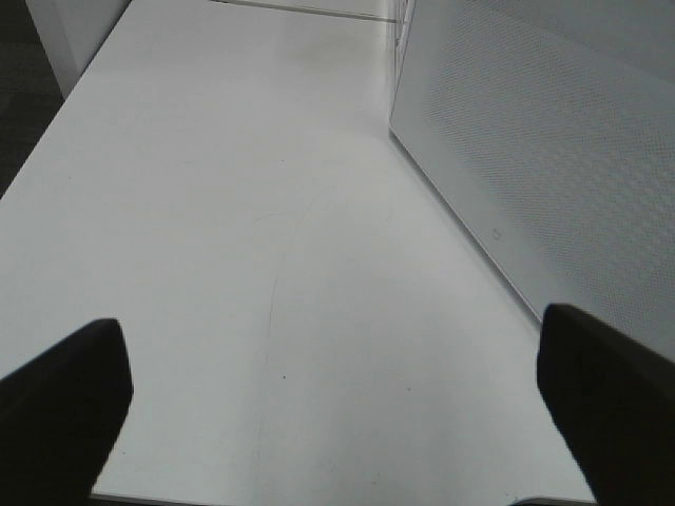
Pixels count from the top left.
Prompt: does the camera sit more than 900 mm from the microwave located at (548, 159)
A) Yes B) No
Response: B

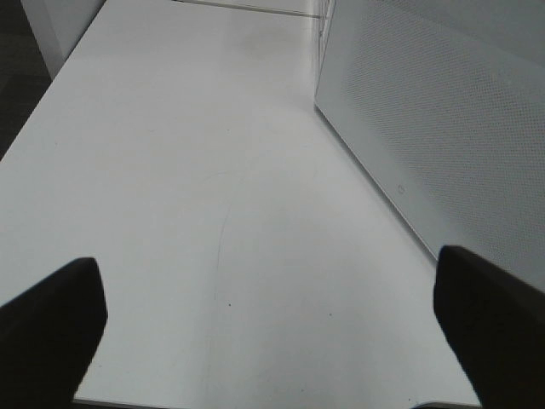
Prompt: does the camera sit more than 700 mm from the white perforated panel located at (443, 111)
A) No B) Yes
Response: A

